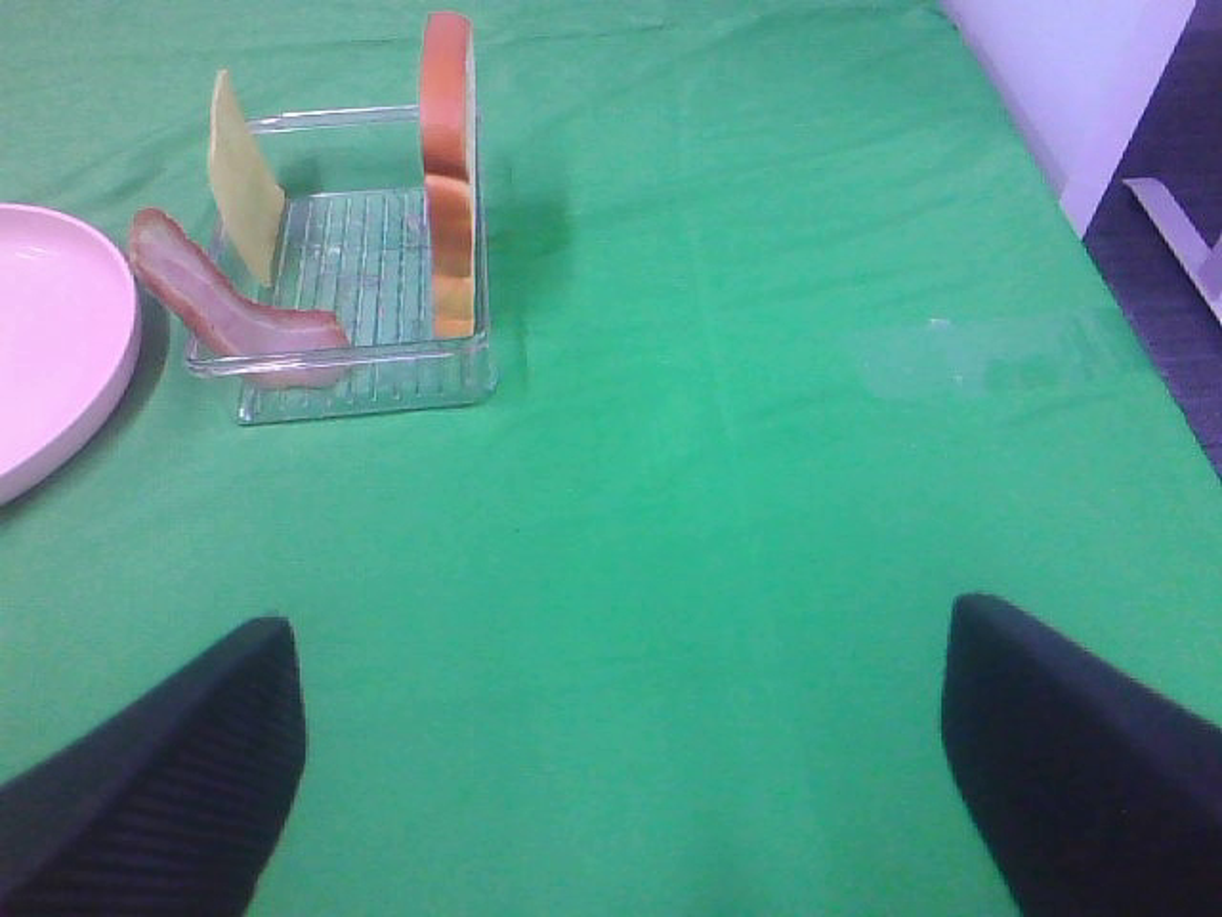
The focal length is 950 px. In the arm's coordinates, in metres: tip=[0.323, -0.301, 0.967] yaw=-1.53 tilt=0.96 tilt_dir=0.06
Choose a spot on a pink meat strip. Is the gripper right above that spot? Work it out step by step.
Pink meat strip: at (172, 266)
Where the gripper would land: below the image
Gap right in the image: about -0.187 m
Gap up in the image: about 0.249 m
Image right, in the arm's axes = (cos(yaw), sin(yaw)) = (cos(-1.53), sin(-1.53)) = (0.041, -0.999)
Image up, in the arm's axes = (-sin(yaw), cos(yaw)) = (0.999, 0.041)
Move = gap right * image right + gap up * image up = -0.187 * (0.041, -0.999) + 0.249 * (0.999, 0.041) = (0.241, 0.197) m
Target = tip + move = (0.323, -0.301) + (0.241, 0.197) = (0.564, -0.104) m
Distance to move = sqrt(0.241^2 + 0.197^2) = 0.311 m
Lined up (within 0.02 m)? 0.311 >= 0.02, so no
